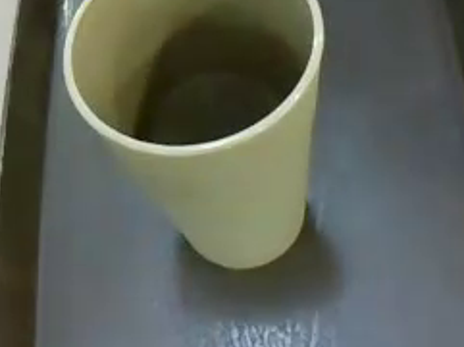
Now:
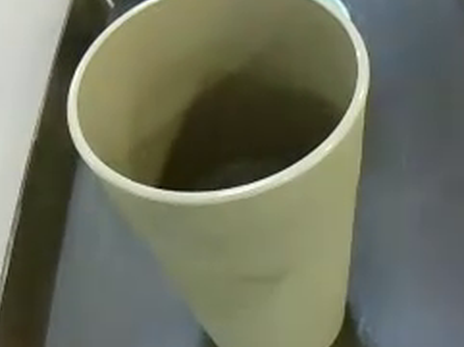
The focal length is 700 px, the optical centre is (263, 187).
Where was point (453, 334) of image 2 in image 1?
[401, 228]
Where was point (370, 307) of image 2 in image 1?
[326, 204]
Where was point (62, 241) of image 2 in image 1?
[44, 157]
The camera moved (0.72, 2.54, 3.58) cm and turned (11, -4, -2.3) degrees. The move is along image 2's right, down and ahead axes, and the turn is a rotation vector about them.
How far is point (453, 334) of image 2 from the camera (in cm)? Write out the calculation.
In image 1: (401, 228)
Lens distortion: too large to triangulate
Estimated depth ≈ 31.0 cm
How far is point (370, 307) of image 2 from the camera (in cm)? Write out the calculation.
In image 1: (326, 204)
Lens distortion: small
With the camera's turn undone = (326, 204) rotated by (-11, 4, 2.3) degrees = (374, 345)
Parallax in y = 345 - 307 = 38 px
Pixels from centre = 345 - 187 = 158 px
Depth = (focal length · move down - pixels from centre · move ahead) / parallax = (700 · 2.54 - 158 · 3.58) / 38 = (1778 - 565.64) / 38 = 1212.36 / 38 = 31.9 cm
